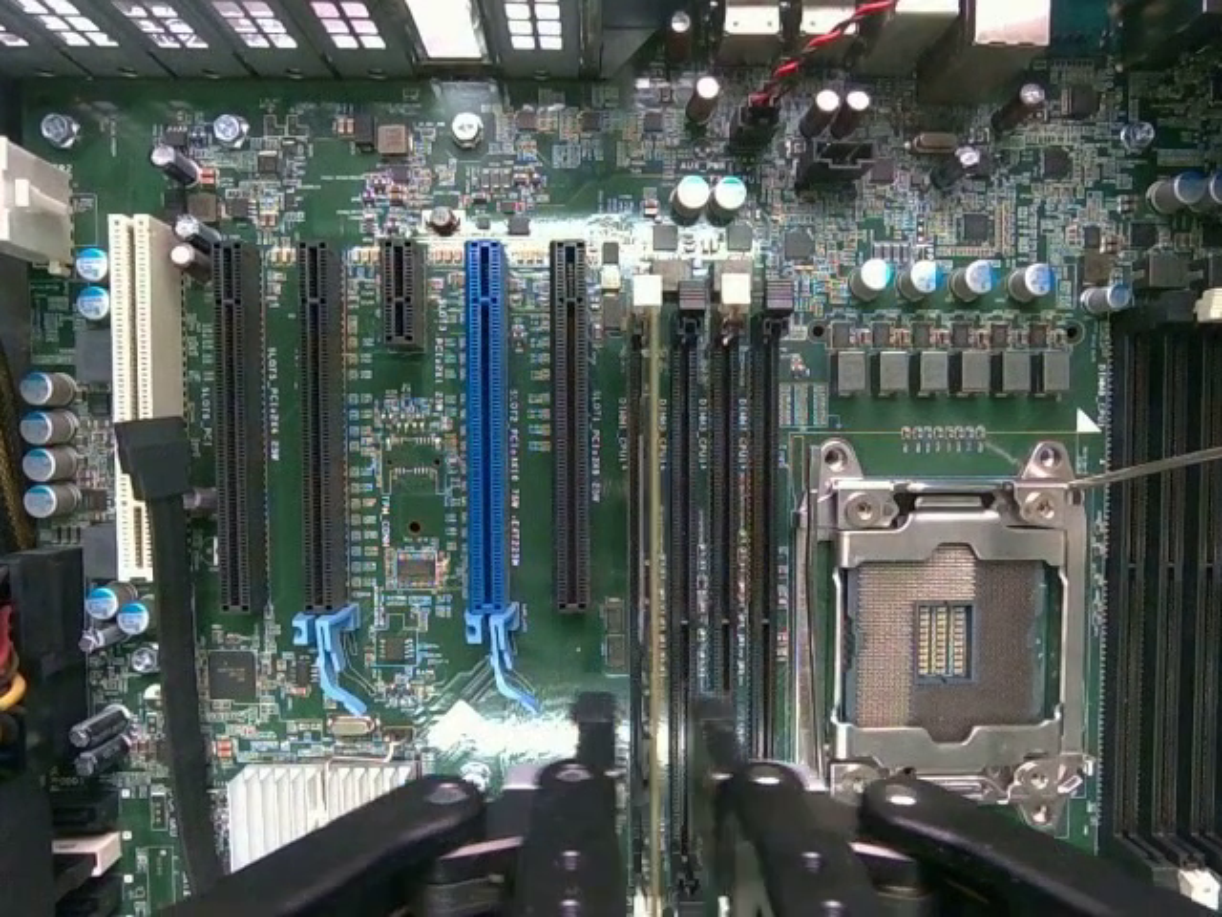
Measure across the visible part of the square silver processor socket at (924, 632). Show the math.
True span ≈ 7.2 cm
Edges: (810, 632), (1083, 634)
Apparent span = √((1083 - 810)² + (634 - 632)²) = 273 px
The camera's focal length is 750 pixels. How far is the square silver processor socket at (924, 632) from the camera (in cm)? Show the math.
Distance from the camera = focal length · true span / apparent span = 750 · 7.2 / 273 = 19.8 cm
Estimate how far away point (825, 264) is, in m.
0.190
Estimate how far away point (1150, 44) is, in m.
0.183
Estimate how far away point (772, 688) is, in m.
0.191
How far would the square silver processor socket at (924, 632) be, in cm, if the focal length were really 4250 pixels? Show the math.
Distance from the camera = focal length · true span / apparent span = 4250 · 7.2 / 273 = 112.1 cm
